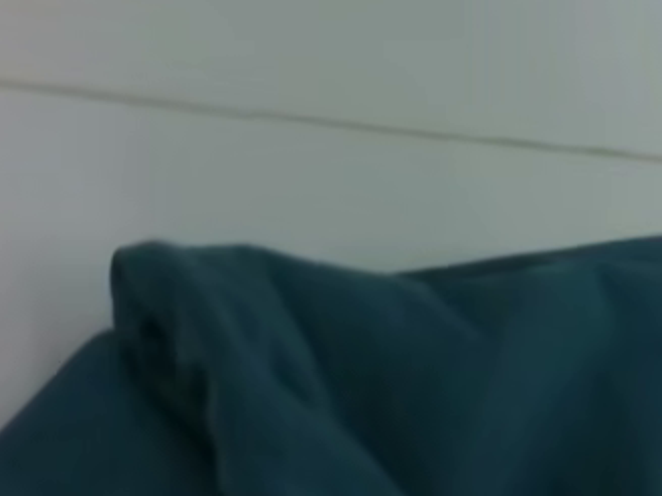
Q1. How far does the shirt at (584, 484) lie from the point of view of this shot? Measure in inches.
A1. 11.3 in.

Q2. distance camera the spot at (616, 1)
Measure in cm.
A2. 46.0 cm.

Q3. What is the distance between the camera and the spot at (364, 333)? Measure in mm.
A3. 284 mm.

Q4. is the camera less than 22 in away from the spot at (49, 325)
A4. Yes.

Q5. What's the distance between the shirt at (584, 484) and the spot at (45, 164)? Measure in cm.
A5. 14.6 cm.

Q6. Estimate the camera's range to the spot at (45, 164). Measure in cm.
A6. 28.9 cm.

